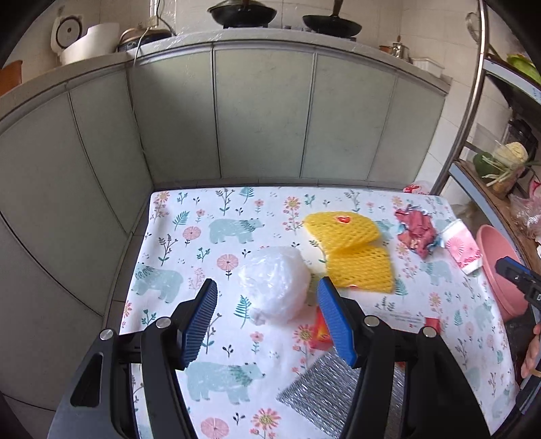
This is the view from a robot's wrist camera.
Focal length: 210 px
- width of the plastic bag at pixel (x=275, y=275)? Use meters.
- 0.054 m
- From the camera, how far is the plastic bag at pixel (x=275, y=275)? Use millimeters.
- 151 mm
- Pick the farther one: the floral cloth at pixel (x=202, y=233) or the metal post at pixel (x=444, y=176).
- the metal post
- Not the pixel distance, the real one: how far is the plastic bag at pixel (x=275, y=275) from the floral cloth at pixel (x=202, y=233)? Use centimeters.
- 12.4 cm
